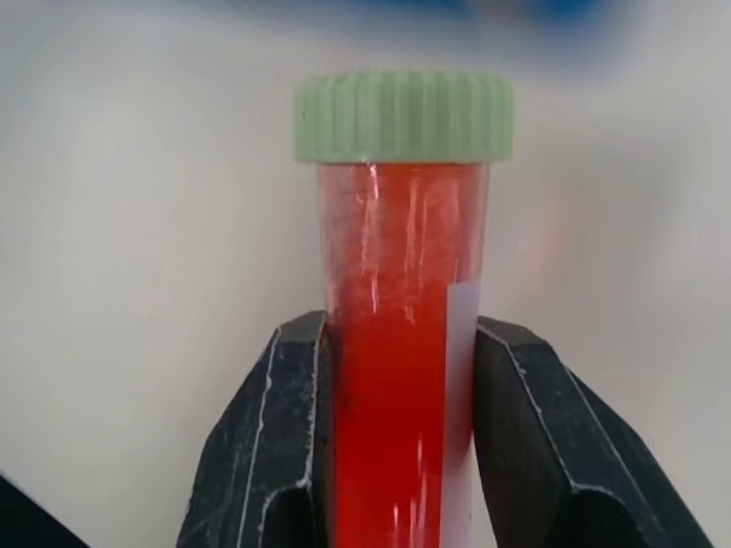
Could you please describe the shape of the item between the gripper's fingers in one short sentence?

It is shaped like a cylinder.

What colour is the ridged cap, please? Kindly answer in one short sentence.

The ridged cap is light green.

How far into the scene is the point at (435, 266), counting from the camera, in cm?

~8.2 cm

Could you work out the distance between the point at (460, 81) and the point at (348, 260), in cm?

~3.0 cm

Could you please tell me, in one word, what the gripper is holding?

Tube

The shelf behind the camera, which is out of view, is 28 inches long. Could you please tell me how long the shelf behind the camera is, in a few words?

28 inches long

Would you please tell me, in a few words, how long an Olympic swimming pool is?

50 metres long

